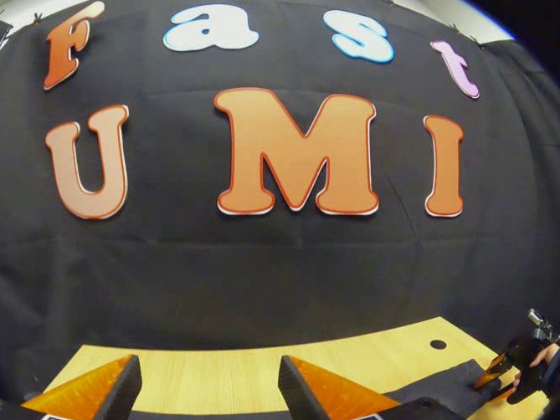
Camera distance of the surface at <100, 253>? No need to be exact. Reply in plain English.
Estimated at 46 cm.
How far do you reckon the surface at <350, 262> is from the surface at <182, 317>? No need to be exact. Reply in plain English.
I get 37 cm.
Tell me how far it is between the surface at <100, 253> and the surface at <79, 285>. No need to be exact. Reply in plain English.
Close to 12 cm.
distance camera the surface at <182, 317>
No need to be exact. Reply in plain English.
I'd estimate 49 cm.
